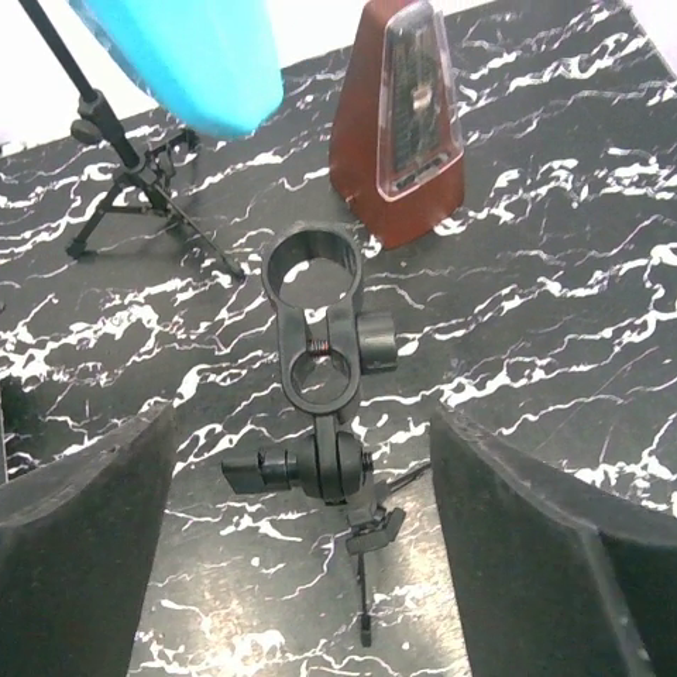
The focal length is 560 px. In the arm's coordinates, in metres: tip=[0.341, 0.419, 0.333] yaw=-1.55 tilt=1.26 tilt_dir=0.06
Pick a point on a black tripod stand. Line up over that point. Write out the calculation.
Black tripod stand: at (147, 172)
Where the gripper would land: (347, 519)
Gap right in the picture: about -0.158 m
Gap up in the picture: about 0.274 m
Picture right, in the arm's axes = (cos(yaw), sin(yaw)) = (cos(-1.55), sin(-1.55)) = (0.021, -1.000)
Picture up, in the arm's axes = (-sin(yaw), cos(yaw)) = (1.000, 0.021)
Move = gap right * picture right + gap up * picture up = -0.158 * (0.021, -1.000) + 0.274 * (1.000, 0.021) = (0.271, 0.164) m
Goal = tip + move = (0.341, 0.419) + (0.271, 0.164) = (0.612, 0.583) m
Distance to move = sqrt(0.271^2 + 0.164^2) = 0.317 m
Lined up already (within 0.02 m)? 0.317 >= 0.02, so no
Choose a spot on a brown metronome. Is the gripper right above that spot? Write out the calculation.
Brown metronome: at (395, 158)
Where the gripper would land: (347, 519)
Gap right in the picture: about 0.048 m
Gap up in the picture: about 0.260 m
Picture right, in the arm's axes = (cos(yaw), sin(yaw)) = (cos(-1.55), sin(-1.55)) = (0.021, -1.000)
Picture up, in the arm's axes = (-sin(yaw), cos(yaw)) = (1.000, 0.021)
Move = gap right * picture right + gap up * picture up = 0.048 * (0.021, -1.000) + 0.260 * (1.000, 0.021) = (0.261, -0.043) m
Goal = tip + move = (0.341, 0.419) + (0.261, -0.043) = (0.602, 0.376) m
Distance to move = sqrt(0.261^2 + (-0.043)^2) = 0.265 m
Lined up (within 0.02 m)? 0.265 >= 0.02, so no
